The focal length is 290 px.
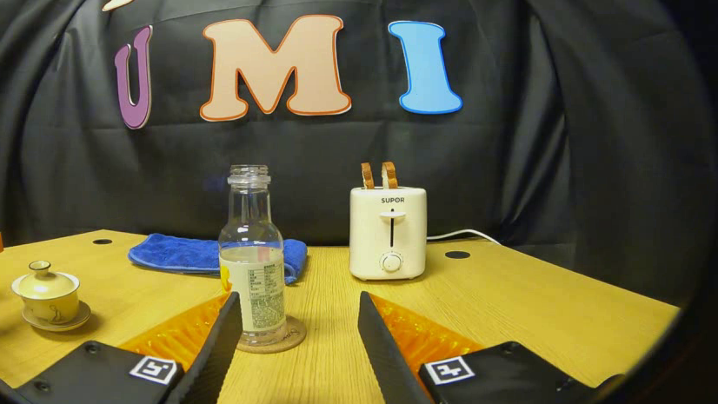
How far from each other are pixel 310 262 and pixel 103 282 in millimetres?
393

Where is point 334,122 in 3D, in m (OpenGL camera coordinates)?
(-0.053, 0.202, -0.603)

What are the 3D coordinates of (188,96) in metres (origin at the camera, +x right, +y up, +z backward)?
(-0.428, 0.305, -0.560)

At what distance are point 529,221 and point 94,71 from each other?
1.465m

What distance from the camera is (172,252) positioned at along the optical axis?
0.436 meters

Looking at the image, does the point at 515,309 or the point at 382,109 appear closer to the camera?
the point at 515,309

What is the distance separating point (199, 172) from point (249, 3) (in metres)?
0.559

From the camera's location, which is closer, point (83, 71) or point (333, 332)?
point (333, 332)

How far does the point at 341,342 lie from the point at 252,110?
573 mm

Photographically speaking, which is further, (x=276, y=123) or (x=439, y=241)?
(x=439, y=241)

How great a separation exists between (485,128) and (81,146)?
4.021 feet

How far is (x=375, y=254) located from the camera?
42.2 cm

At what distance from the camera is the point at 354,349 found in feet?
0.796

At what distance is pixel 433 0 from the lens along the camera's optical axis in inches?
22.64

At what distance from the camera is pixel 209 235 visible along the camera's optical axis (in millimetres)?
637

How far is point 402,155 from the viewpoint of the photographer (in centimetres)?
62.9

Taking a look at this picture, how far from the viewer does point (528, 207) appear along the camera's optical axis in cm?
64.7

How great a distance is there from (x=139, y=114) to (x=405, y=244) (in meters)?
0.750

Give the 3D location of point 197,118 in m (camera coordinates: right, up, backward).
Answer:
(-0.395, 0.233, -0.574)

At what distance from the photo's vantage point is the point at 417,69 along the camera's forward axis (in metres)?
0.598

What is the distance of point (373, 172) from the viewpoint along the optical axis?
0.630 metres
